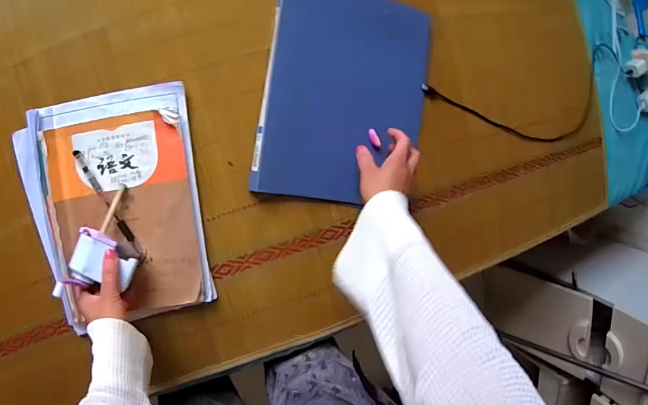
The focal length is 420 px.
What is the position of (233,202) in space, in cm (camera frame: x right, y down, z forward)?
(-11.9, 0.0, 54.9)

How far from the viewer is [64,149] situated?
1.460ft

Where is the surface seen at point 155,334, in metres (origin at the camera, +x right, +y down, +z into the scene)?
(-0.238, 0.185, 0.542)

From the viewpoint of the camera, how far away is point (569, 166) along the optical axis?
2.491 ft

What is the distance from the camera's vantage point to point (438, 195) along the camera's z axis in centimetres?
65.1

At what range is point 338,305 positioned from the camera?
0.61 meters

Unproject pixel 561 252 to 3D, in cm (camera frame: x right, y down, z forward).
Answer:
(80.0, 13.5, 123.6)

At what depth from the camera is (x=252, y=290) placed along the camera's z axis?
57.3 centimetres

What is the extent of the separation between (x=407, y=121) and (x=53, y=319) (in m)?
0.58

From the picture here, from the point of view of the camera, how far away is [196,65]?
20.08 inches

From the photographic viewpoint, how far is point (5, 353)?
1.461 feet

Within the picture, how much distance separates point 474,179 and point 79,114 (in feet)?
1.95

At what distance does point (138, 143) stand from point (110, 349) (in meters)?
0.25

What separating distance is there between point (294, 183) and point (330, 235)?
96 mm

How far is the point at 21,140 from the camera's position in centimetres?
42.7

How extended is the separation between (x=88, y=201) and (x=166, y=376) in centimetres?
28.2

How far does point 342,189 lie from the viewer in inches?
22.69

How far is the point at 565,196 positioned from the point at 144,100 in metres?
0.78
